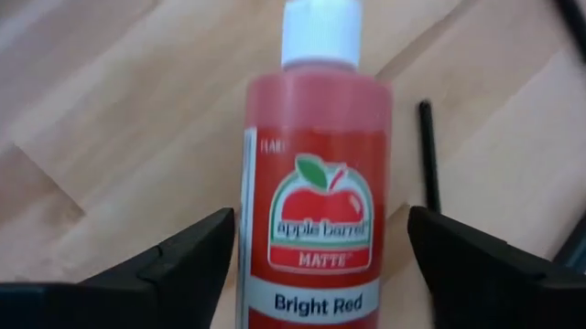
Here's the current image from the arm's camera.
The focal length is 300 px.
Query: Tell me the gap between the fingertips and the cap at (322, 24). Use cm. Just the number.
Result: 6.6
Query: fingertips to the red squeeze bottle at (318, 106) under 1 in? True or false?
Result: False.
